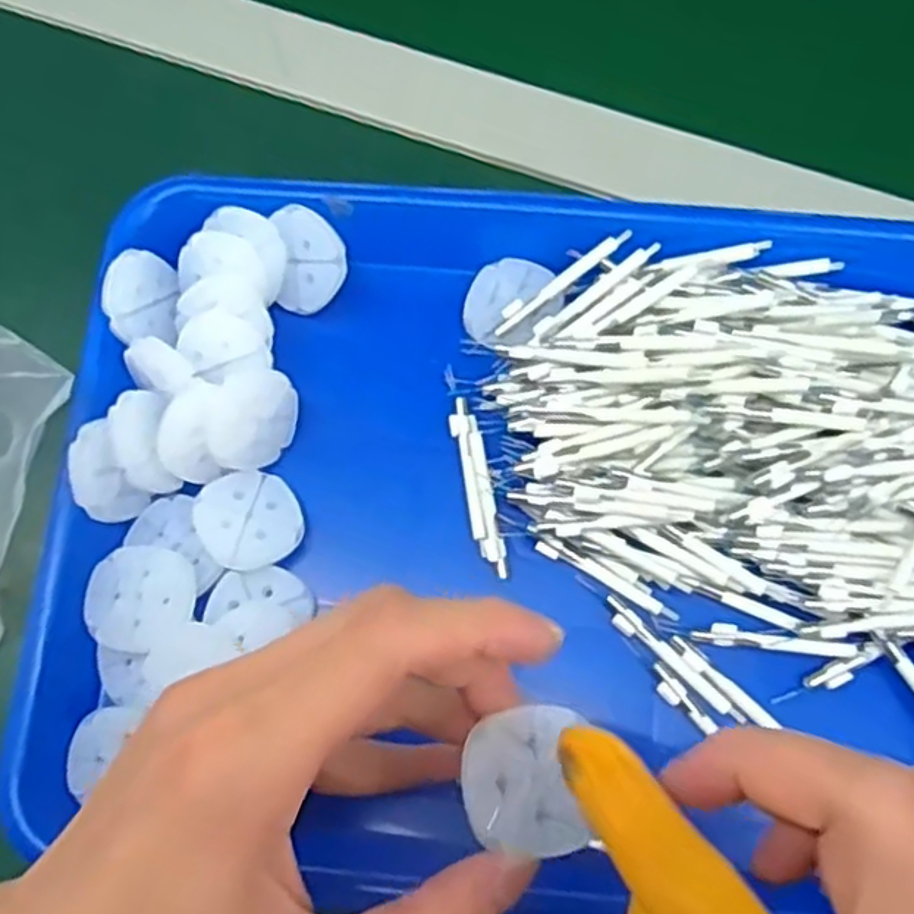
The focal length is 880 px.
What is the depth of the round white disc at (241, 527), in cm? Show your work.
Edges: (192, 521), (305, 521)
Actual size: about 3.9 cm
Size in the image = 305 - 192 = 113 px
Depth = focal length * actual size / size in the image = 880 * 3.9 / 113 = 30.4 cm
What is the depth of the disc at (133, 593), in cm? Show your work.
Edges: (84, 599), (196, 599)
Actual size: about 3.8 cm
Size in the image = 196 - 84 = 112 px
Depth = focal length * actual size / size in the image = 880 * 3.8 / 112 = 29.9 cm
